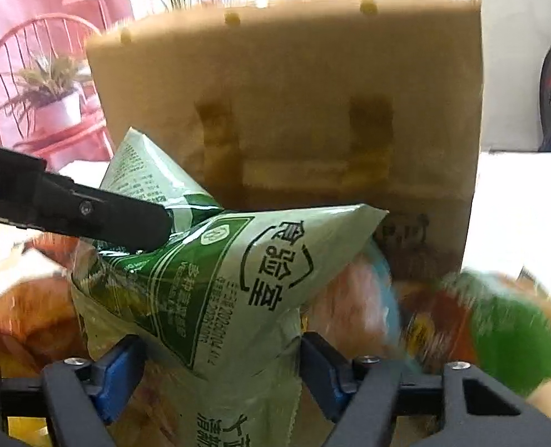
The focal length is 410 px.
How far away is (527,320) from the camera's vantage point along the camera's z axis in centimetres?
17.4

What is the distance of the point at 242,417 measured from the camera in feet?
0.358

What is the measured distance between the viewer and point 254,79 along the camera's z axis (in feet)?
0.885

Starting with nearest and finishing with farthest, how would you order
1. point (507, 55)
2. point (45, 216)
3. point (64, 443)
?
point (64, 443) < point (45, 216) < point (507, 55)

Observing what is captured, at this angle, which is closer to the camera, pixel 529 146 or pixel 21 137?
pixel 21 137

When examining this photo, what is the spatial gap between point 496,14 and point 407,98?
1562 mm

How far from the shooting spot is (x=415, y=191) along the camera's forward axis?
28.2 cm

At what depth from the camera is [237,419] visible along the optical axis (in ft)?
0.357

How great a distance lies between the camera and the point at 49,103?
1.001 m

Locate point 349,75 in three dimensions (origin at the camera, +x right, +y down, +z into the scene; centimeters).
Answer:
(4.9, -9.3, 24.8)

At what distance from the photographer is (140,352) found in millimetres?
110

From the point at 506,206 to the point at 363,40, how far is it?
0.876 ft

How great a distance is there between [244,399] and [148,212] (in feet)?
0.198

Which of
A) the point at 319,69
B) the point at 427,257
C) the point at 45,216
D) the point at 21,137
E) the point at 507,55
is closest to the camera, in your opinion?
the point at 45,216

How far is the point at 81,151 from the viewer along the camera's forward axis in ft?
3.689

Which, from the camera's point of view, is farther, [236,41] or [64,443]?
[236,41]

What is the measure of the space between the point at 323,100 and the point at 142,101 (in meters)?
0.144

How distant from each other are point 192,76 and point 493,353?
0.259 m

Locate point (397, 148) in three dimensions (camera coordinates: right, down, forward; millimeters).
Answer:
(83, -50, 268)

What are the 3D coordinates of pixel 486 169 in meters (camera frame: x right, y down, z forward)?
(0.262, -0.067, 0.462)

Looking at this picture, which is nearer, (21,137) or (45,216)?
(45,216)

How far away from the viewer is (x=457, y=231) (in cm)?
28.9

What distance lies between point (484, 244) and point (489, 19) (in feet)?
4.849
